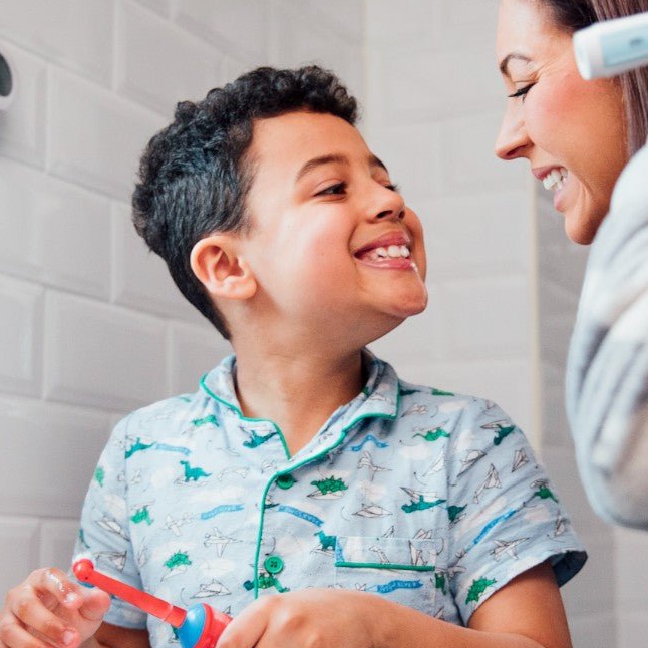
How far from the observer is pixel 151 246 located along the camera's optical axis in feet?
4.52

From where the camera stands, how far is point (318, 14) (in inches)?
71.7

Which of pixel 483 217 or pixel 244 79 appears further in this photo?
pixel 483 217

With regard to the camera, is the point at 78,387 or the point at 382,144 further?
the point at 382,144

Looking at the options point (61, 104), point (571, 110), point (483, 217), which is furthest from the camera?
point (483, 217)

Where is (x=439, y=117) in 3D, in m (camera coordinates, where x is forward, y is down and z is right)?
(1.84, -0.31, 0.18)

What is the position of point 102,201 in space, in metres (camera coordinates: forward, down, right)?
(1.38, -0.14, -0.25)

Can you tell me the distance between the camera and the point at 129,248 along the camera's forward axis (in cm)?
141

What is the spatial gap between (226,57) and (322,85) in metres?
0.30

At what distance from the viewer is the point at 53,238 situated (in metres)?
1.30

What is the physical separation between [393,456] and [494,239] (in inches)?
25.9

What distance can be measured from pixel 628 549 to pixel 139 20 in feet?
3.48

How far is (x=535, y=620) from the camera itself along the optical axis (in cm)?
106

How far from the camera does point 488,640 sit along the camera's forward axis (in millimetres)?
980

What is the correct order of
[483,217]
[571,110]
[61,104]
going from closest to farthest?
[571,110] < [61,104] < [483,217]

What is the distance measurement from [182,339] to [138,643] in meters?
0.41

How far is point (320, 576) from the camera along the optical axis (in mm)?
1094

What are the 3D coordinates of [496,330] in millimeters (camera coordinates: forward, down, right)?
(1730, 9, 249)

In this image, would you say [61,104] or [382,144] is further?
[382,144]

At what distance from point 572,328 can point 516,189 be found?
0.25m

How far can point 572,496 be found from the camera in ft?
5.72

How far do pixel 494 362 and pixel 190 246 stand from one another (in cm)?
56

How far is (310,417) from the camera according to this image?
125cm
